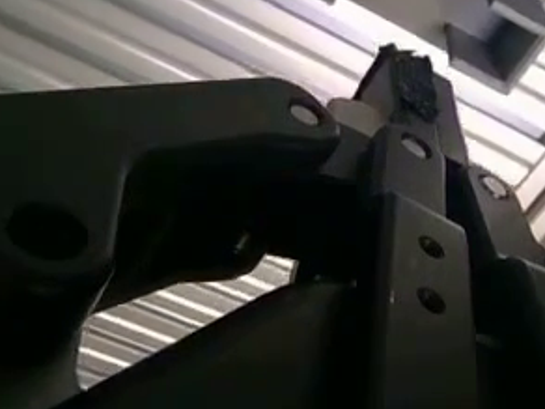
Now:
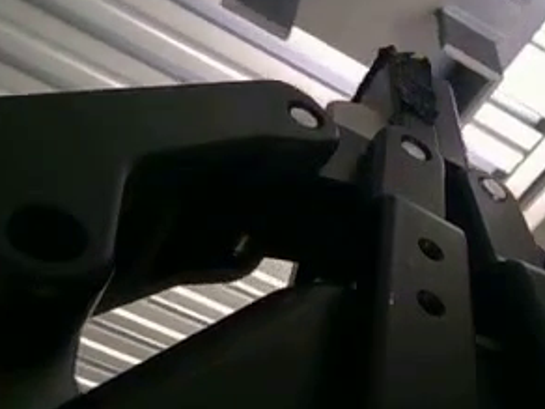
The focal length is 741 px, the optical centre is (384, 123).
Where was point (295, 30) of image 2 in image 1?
out of view
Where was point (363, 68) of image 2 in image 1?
[407, 34]
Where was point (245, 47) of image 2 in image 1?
[288, 18]
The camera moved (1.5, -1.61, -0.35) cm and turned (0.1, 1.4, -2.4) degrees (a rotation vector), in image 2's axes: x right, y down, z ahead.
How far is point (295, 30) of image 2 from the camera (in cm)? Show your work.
Match in image 1: out of view, so can't triangulate
Estimated depth ≈ 37.2 cm
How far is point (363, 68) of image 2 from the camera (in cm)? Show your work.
Match in image 1: (407, 34)
Lens distortion: small
With the camera's turn undone = (407, 34) rotated by (-0.1, -1.4, 2.4) degrees = (393, 36)
Parallax in y = 36 − 68 = -32 px
Pixels from centre = 36 − 123 = -87 px
Depth = (focal length × move down − pixels from centre × move ahead) ÷ parallax = (741 × (-1.61) − (-87) × (-0.35)) ÷ (-32) = (-1193.01 − 30.45) ÷ (-32) = -1223.46 ÷ (-32) = 38.2 cm
